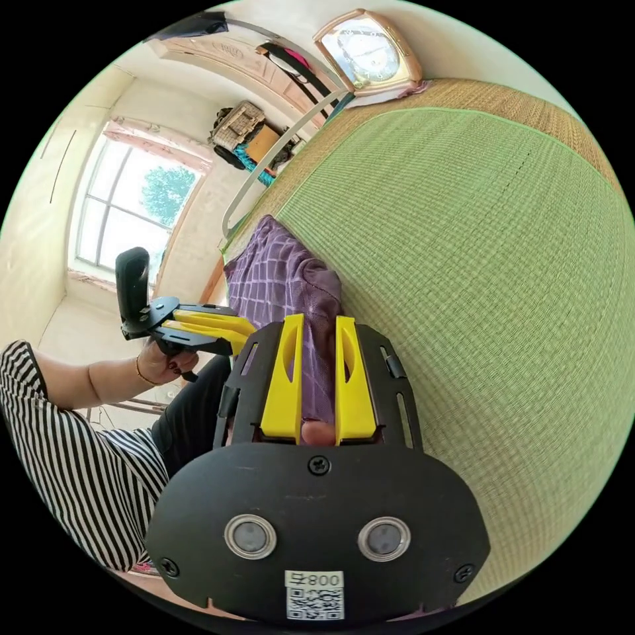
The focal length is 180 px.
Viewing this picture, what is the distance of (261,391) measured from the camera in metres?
0.072

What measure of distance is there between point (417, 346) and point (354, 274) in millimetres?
98

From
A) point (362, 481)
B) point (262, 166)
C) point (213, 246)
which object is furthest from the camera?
point (213, 246)

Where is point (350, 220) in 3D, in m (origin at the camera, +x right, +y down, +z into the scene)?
(0.039, -0.133, 0.211)

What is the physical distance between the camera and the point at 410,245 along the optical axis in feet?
0.490

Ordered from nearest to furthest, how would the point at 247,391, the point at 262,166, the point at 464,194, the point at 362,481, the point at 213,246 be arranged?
the point at 362,481, the point at 247,391, the point at 464,194, the point at 262,166, the point at 213,246

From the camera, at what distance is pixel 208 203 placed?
1632mm

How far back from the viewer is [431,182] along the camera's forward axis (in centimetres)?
14.0

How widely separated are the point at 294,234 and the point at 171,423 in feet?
1.386

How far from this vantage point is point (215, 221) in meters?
1.832

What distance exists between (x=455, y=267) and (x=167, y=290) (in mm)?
3093

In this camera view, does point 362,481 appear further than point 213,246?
No

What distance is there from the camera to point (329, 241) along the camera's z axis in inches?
8.95

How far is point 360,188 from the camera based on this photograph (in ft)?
0.694

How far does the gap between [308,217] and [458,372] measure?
0.297 meters

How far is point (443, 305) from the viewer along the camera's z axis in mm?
121

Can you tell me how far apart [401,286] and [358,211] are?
0.125 m

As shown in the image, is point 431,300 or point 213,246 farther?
point 213,246

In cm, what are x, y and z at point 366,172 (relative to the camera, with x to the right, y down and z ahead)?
(6.9, -22.3, 21.1)

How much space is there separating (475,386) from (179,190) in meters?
2.677

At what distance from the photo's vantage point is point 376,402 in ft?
0.225

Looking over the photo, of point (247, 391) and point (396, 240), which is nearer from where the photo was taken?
point (247, 391)

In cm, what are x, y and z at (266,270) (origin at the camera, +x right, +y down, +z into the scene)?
(-7.2, -7.6, 24.4)
